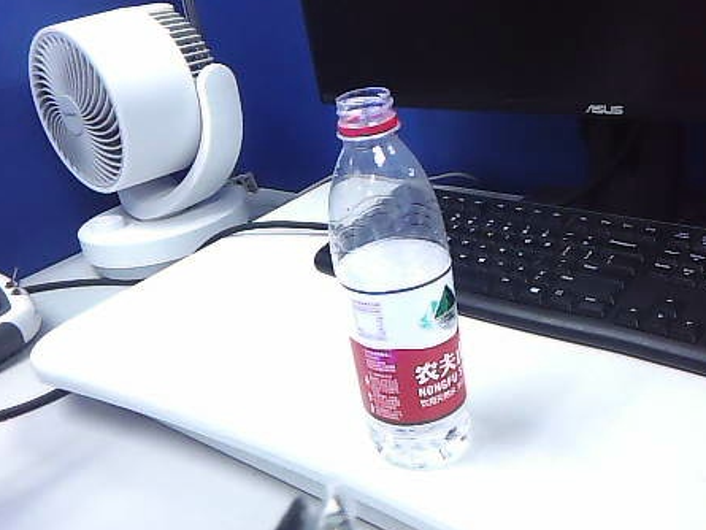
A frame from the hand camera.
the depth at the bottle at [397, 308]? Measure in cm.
37.6 cm.
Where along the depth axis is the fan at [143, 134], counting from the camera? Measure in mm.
788 mm.
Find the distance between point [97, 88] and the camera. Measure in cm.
78.1 cm.
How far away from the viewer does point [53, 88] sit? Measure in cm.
82.2 cm.
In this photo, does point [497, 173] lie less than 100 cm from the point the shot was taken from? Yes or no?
Yes.
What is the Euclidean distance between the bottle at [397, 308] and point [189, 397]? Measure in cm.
23.3 cm.
